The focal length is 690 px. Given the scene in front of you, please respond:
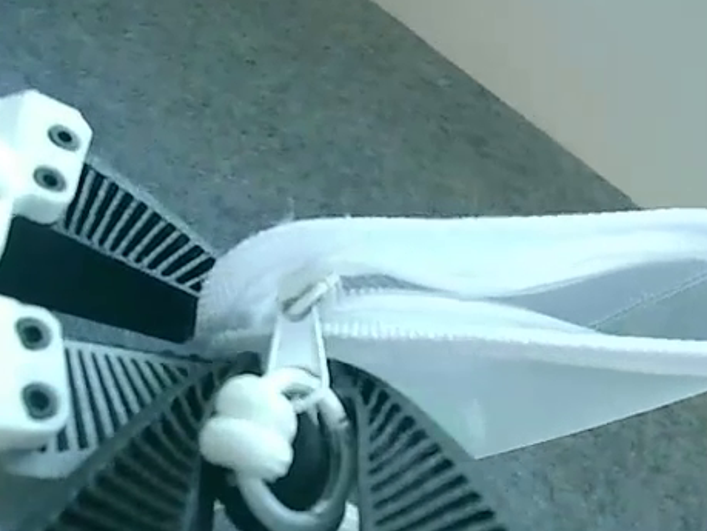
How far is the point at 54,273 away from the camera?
5.01 inches

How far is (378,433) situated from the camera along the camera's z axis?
0.100m

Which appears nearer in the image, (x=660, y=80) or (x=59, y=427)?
(x=59, y=427)

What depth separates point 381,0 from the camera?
1.894ft

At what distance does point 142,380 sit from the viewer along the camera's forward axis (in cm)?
11.7

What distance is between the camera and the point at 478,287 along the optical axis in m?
0.131

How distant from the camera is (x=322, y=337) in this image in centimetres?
11.9

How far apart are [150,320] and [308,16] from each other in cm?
44.3

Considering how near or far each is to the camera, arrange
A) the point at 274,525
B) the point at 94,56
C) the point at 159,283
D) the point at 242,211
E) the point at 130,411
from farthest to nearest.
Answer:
the point at 94,56
the point at 242,211
the point at 159,283
the point at 130,411
the point at 274,525

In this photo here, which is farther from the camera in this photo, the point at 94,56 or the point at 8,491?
the point at 94,56

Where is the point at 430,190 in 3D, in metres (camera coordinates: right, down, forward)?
(0.049, -0.048, 0.445)

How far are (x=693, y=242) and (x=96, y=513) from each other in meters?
0.124

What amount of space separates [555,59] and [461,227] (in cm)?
41.9

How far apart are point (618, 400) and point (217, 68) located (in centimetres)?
38.0

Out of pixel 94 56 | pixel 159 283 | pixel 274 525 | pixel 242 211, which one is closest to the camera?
pixel 274 525

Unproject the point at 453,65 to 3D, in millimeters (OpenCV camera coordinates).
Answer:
(80, -159, 551)

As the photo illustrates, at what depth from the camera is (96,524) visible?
0.082 meters

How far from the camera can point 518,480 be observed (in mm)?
333

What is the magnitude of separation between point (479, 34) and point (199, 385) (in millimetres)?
477

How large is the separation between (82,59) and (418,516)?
0.417 m

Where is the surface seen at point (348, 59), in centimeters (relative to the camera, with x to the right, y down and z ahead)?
(-0.3, -15.4, 51.2)

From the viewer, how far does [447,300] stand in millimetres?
127

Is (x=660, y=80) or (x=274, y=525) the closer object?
(x=274, y=525)
